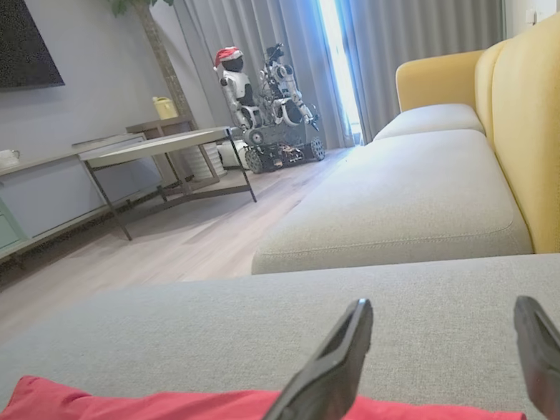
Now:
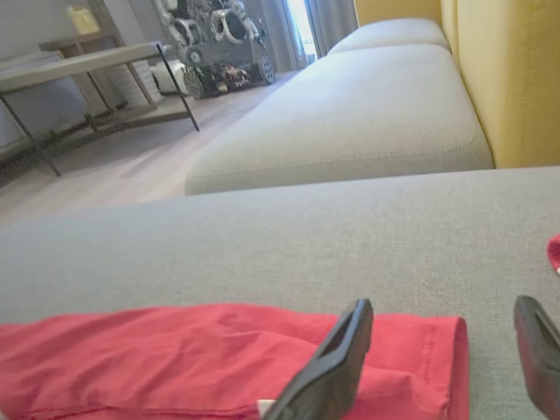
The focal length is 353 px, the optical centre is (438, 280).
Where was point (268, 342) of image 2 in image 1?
out of view
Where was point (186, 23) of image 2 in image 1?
[251, 110]
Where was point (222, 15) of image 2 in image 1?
[282, 103]
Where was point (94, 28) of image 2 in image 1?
[174, 114]
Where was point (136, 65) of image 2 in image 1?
[205, 145]
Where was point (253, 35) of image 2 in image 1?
[308, 119]
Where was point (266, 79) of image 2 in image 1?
[317, 156]
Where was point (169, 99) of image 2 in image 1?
[231, 173]
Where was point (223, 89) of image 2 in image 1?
[279, 165]
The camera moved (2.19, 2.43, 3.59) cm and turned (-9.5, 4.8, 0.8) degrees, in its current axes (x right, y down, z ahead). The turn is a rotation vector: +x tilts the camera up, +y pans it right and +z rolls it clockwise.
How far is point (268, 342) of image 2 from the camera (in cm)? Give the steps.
Same point in image 1: out of view, so can't triangulate
Estimated depth ~ 19.8 cm
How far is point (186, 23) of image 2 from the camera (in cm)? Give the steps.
Same point in image 1: (251, 110)
Lens distortion: too large to triangulate
Estimated depth ~ 276.9 cm
